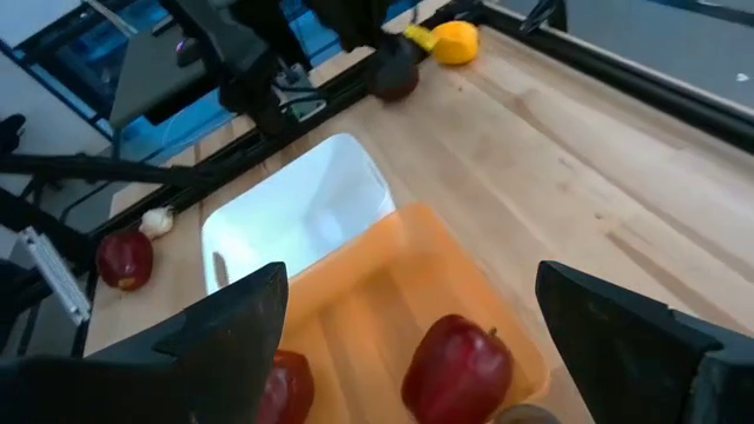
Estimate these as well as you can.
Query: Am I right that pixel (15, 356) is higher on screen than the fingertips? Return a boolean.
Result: False.
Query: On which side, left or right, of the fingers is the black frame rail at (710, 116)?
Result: Hmm, right.
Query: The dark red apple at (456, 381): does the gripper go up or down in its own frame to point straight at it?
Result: It's down in the gripper's frame.
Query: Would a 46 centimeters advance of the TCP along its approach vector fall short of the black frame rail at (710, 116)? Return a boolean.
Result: False
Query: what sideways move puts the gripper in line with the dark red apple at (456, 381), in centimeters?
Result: Maybe 3.4 centimeters right.
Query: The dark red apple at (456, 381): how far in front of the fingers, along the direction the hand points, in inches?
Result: It's 3.8 inches.
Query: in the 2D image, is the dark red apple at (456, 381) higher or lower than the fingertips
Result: The dark red apple at (456, 381) is lower in the 2D image.
